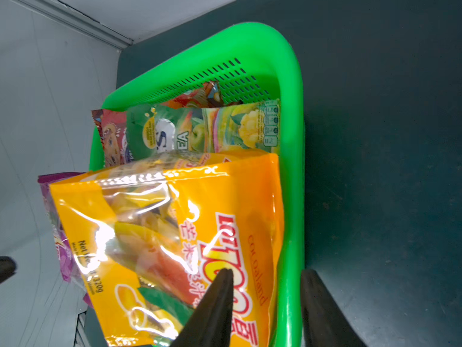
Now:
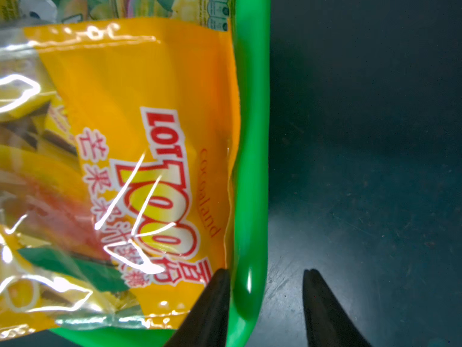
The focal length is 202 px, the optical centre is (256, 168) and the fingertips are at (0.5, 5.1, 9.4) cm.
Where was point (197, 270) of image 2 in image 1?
[246, 328]
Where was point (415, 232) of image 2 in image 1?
out of view
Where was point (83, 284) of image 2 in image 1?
[170, 316]
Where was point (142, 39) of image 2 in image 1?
[220, 174]
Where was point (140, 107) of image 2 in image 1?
[215, 212]
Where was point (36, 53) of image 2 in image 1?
[165, 182]
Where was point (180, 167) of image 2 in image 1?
[236, 253]
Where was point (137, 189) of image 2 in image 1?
[210, 262]
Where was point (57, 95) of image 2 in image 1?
[173, 201]
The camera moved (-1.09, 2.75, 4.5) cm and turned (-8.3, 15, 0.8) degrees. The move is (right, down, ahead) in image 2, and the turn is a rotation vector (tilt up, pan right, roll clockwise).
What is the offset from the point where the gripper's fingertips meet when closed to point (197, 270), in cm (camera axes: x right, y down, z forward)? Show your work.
Same point in image 1: (246, 328)
Lens distortion: small, but non-square pixels can throw off triangulation
Depth by eye ≈ 10.5 cm
Right of the camera ≈ -3.1 cm
Down from the camera ≈ 5.0 cm
Offset = (right, down, depth) - fingertips = (-3.1, 5.0, 10.5) - (0.5, 5.1, 9.4) = (-3.6, -0.1, 1.1) cm
Between the fingers? maybe
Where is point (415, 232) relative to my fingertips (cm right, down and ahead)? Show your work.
Same point in image 1: out of view, so can't triangulate
Depth by eye ≈ 15.5 cm
Right of the camera ≈ 12.3 cm
Down from the camera ≈ 4.6 cm
Offset = (right, down, depth) - fingertips = (12.3, 4.6, 15.5) - (0.5, 5.1, 9.4) = (11.8, -0.5, 6.1) cm
Between the fingers? no
